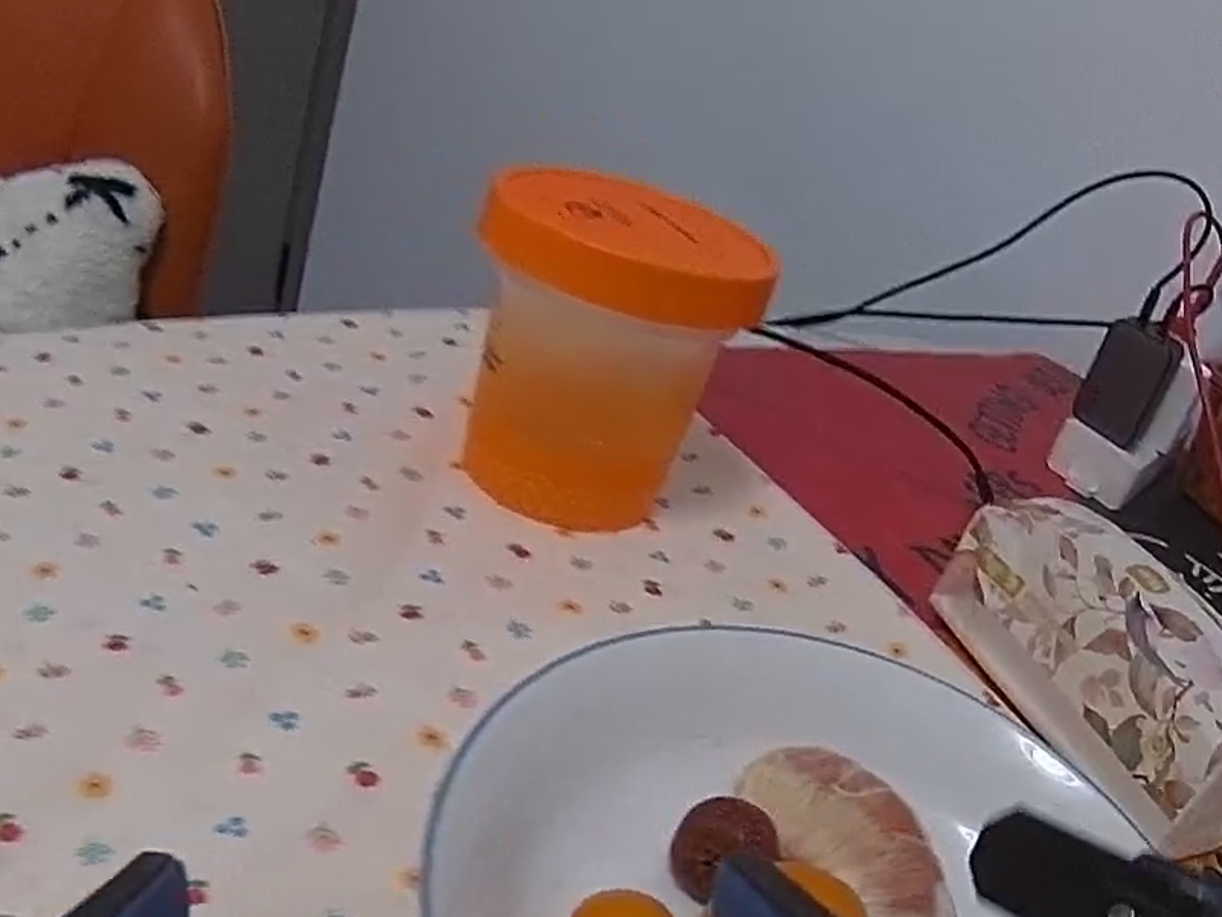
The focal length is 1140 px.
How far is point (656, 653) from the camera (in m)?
0.285
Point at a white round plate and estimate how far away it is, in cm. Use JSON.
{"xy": [572, 786], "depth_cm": 26.1}
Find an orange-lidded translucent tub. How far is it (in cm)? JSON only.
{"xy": [623, 284], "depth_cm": 33.5}
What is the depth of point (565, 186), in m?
0.373
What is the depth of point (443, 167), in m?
1.462
